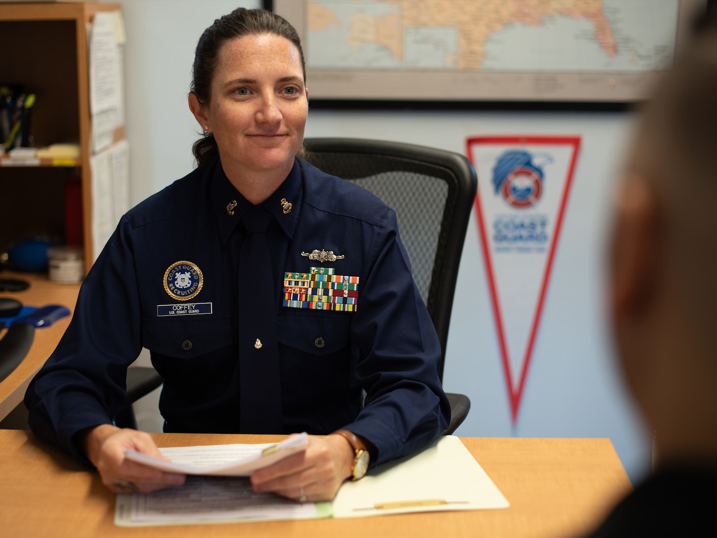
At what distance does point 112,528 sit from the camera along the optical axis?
97 cm

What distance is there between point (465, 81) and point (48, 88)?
128cm

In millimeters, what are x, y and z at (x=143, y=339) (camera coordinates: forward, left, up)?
(1386, 394, -129)

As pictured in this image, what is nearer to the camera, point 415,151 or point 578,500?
point 578,500

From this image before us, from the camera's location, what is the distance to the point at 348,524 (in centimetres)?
98

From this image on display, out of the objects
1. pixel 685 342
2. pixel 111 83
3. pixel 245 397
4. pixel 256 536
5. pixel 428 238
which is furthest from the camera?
pixel 111 83

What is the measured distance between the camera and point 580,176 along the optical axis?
2.40 m

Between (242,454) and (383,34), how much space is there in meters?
1.55

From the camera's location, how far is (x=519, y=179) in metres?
2.40

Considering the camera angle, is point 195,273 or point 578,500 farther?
point 195,273

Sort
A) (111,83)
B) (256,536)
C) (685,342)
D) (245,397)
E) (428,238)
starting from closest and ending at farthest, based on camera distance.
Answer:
(685,342), (256,536), (245,397), (428,238), (111,83)

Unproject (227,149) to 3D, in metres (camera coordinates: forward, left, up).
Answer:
(1.41, 0.24, 0.22)

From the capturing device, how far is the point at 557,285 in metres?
2.46

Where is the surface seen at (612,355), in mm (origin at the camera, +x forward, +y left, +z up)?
(407, -138, -47)

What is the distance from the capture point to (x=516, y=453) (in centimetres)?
117

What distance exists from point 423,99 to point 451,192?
792 millimetres

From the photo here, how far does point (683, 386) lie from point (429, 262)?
4.27ft

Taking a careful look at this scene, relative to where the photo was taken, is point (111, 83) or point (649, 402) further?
point (111, 83)

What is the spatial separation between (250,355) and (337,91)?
1198 millimetres

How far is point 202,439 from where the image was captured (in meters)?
1.20

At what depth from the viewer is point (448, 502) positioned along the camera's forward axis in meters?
1.02

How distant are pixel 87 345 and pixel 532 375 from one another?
64.8 inches

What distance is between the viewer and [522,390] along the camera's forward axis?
2.54m
